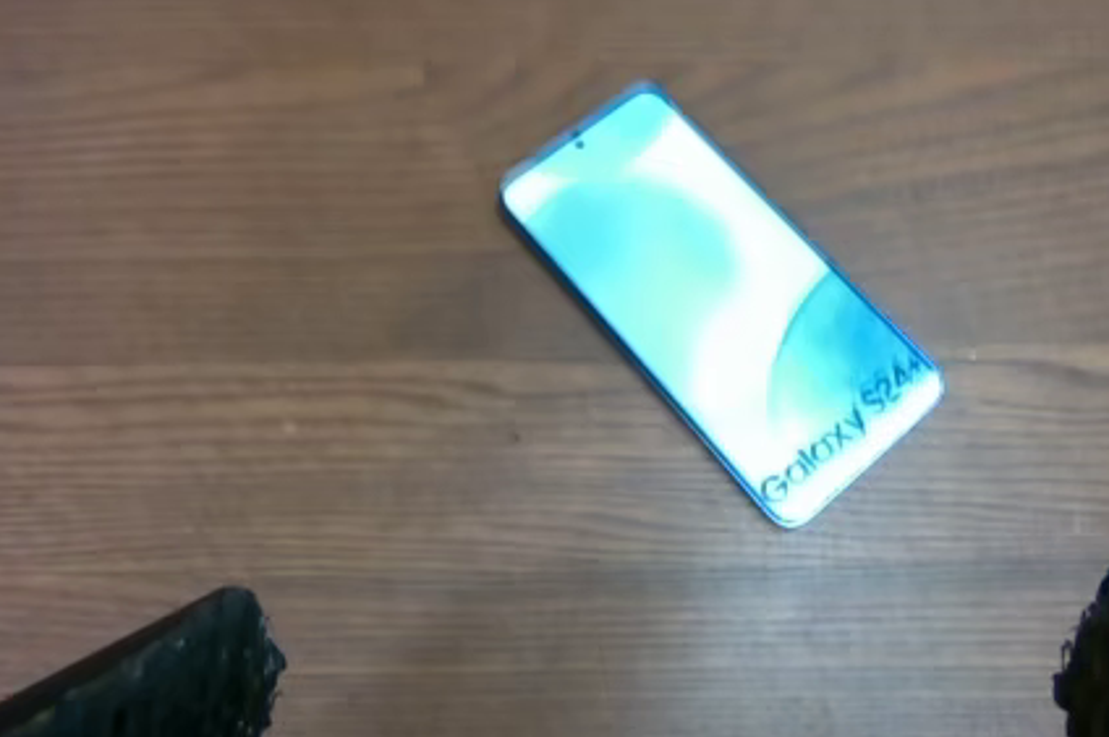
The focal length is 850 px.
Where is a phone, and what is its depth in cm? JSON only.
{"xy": [801, 385], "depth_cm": 27.9}
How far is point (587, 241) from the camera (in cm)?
29.6
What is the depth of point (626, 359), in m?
0.290
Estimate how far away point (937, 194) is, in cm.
31.4
